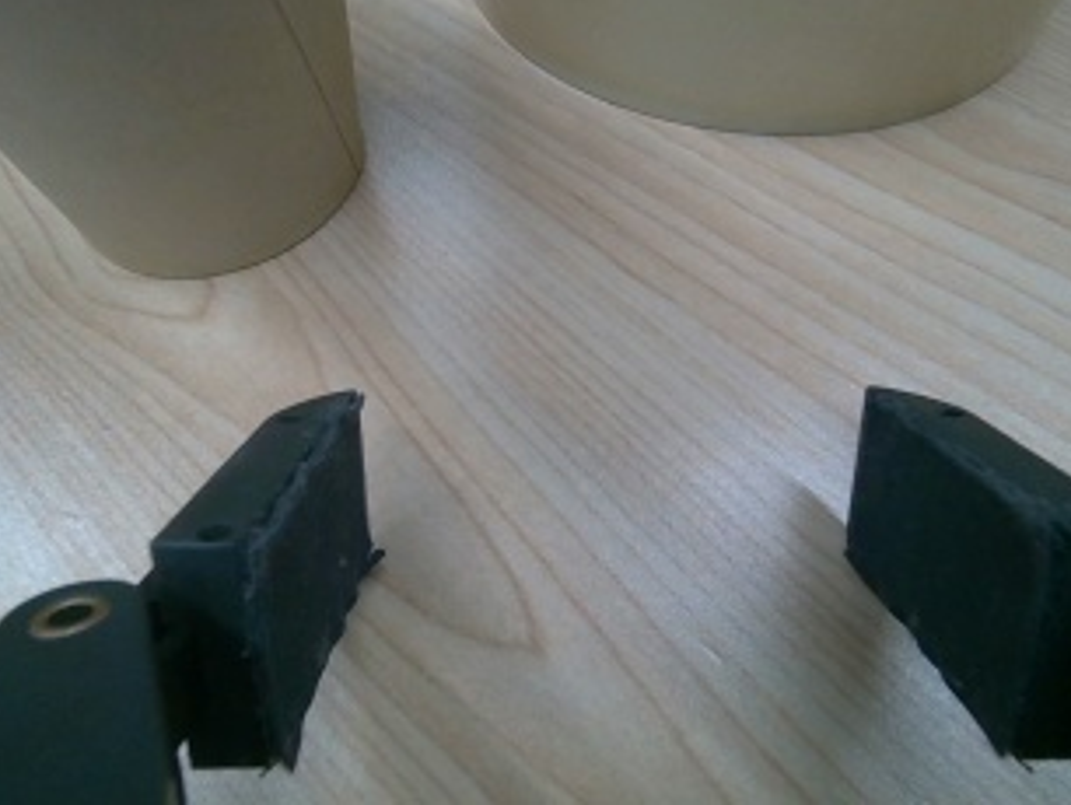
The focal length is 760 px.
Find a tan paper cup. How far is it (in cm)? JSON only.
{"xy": [743, 47], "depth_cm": 13.0}
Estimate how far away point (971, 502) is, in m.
0.07
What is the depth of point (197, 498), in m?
0.07
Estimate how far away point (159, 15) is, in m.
0.09
